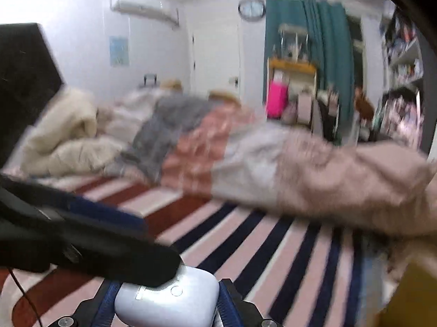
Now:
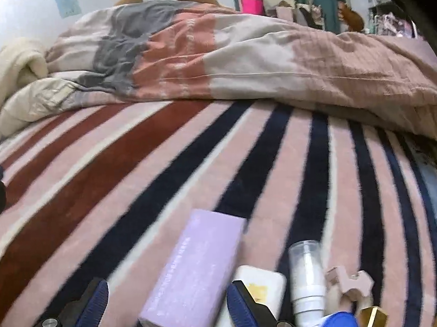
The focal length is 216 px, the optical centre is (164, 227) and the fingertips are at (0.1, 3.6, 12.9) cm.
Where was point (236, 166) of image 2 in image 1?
[210, 251]
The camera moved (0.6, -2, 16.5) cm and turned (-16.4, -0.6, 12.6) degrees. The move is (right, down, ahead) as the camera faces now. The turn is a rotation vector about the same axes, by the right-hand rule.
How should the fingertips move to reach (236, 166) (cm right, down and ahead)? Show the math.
In image 1: (210, 251)
Lens distortion: too large to triangulate
Depth: about 20.8 cm
Right of the camera: about 7.5 cm
Down from the camera: about -6.4 cm
From the fingertips = (right, down, depth) - fingertips = (7.5, -6.4, 20.8) - (0.1, 3.6, 12.9) = (7.4, -10.0, 7.9) cm
If I closed now, would that point be between the fingertips? no
